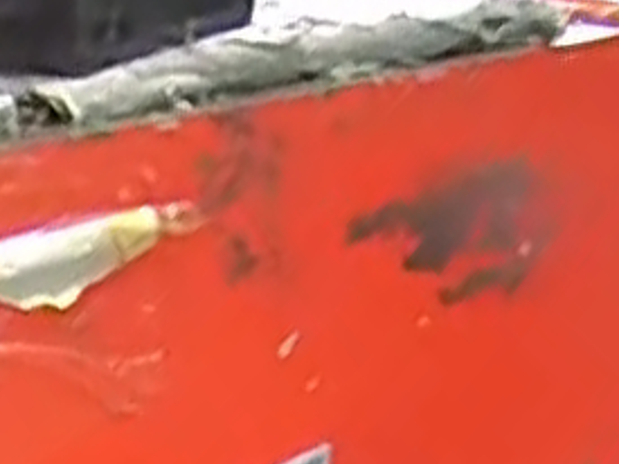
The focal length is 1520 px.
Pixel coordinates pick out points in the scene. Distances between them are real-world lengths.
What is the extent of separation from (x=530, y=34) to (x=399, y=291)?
0.11 meters

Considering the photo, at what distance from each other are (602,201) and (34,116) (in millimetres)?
275

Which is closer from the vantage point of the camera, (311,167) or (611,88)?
(311,167)

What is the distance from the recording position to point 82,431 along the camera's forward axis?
14.70 inches

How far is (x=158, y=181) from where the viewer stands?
387 mm

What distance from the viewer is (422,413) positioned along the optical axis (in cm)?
49.2

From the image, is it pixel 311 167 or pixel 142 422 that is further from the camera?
pixel 311 167

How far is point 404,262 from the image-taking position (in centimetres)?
47.2

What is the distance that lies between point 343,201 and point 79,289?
0.346 feet

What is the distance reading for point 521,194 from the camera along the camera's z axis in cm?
52.6

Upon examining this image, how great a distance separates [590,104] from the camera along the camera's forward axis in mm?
556

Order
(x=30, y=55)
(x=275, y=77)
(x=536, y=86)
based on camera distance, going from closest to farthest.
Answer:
(x=30, y=55) → (x=275, y=77) → (x=536, y=86)

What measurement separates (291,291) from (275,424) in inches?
1.52

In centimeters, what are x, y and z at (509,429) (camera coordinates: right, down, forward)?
(7.2, 7.0, 53.9)

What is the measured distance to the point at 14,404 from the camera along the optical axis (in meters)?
0.36

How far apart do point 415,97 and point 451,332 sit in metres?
0.09

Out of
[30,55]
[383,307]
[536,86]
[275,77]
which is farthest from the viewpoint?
[536,86]

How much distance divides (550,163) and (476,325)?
0.219ft

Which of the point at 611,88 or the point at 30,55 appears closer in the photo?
the point at 30,55

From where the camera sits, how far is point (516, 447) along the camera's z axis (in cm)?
54.6

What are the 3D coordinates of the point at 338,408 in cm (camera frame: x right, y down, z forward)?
(0.9, 5.3, 45.3)

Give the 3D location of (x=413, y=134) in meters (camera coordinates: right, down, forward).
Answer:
(0.032, -0.030, 0.468)

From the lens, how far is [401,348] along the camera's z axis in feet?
1.59
